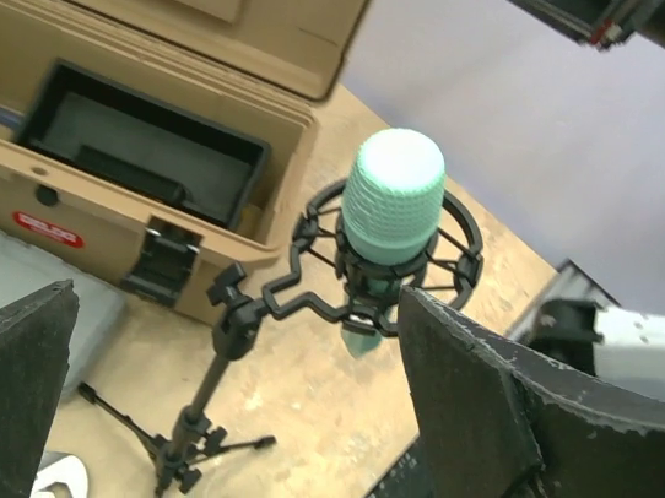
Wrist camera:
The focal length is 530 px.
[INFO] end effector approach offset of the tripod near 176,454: 5.0 cm
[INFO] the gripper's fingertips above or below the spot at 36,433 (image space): Above
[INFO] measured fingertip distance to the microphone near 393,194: 9.6 cm
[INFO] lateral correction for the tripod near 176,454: Left
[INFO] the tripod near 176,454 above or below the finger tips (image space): Below
